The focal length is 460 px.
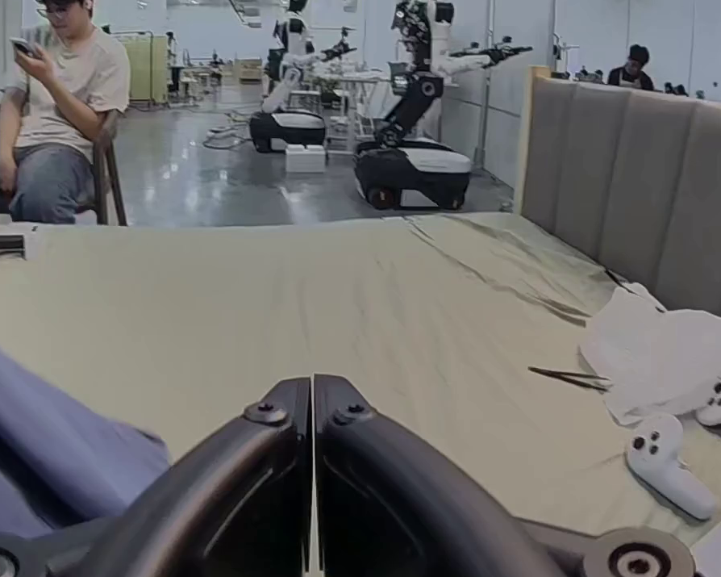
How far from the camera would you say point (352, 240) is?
96.3 centimetres

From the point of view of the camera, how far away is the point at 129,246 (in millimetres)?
860

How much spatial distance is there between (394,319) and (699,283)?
1.654ft

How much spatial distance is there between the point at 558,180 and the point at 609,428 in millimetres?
654

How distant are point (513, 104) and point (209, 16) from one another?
18.670 ft

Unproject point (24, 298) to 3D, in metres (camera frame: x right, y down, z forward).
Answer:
(-0.549, 0.046, 0.630)

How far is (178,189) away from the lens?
297.7 centimetres

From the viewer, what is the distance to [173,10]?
234.76 inches

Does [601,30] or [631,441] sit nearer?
[631,441]

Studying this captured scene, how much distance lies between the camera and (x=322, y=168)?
3445 mm

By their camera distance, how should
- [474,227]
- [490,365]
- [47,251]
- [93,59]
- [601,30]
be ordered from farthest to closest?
[601,30] > [93,59] > [474,227] > [47,251] > [490,365]

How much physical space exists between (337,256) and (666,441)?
64.9 centimetres

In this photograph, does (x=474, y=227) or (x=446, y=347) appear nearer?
(x=446, y=347)

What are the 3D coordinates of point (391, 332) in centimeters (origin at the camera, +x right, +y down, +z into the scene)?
(4.5, 6.4, 66.1)

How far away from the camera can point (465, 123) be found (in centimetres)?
375.1

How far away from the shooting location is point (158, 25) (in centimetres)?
597.6

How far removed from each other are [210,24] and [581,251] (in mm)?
7284

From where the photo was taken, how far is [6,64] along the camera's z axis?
4812mm

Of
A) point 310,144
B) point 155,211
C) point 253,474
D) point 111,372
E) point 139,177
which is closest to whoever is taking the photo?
point 253,474

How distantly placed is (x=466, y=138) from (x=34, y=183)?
345.8 centimetres

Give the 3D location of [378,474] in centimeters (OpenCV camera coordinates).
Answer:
(0.4, 3.3, 7.8)

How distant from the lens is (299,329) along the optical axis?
65.4cm

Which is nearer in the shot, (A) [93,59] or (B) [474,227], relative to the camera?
(B) [474,227]
